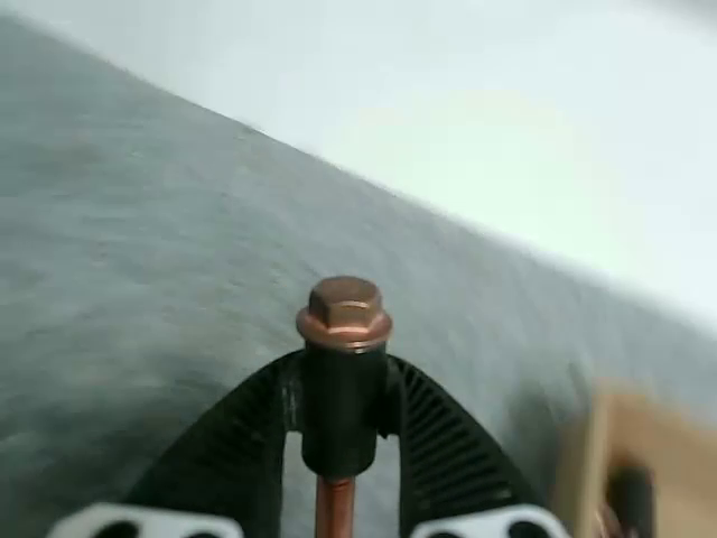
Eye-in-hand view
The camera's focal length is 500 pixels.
1. The copper hex-head bolt at (344,315) is how far from the camera? Round it. Reply in plain English.
About 11 centimetres from the camera.
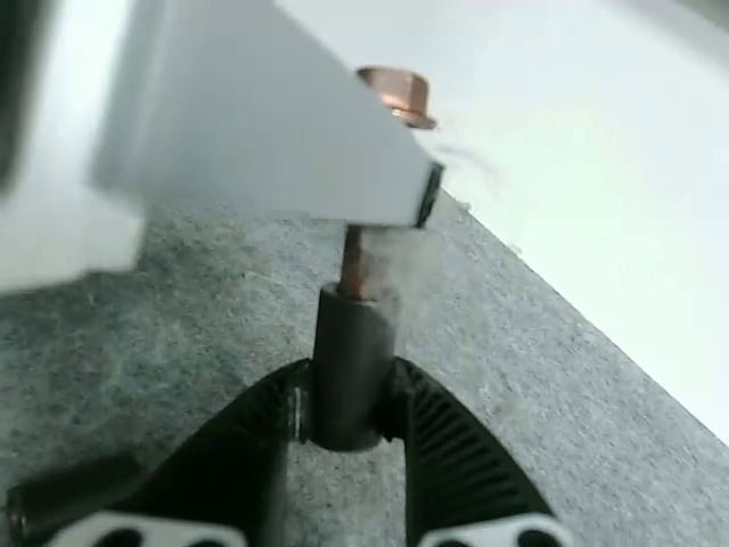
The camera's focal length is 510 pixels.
2. The black cylindrical sleeve at (352,352) is how far from the camera? Round it. Reply in plain English.
About 12 centimetres from the camera.
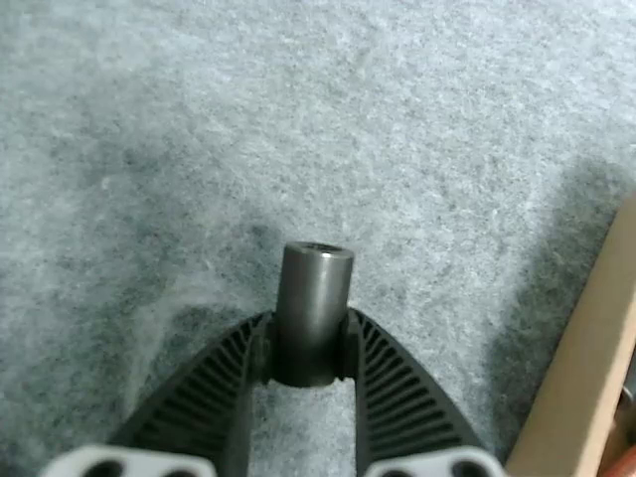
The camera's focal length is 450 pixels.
3. The dark sleeve at (312,308) is how far from the camera? Round it. Reply in plain English.
About 12 centimetres from the camera.
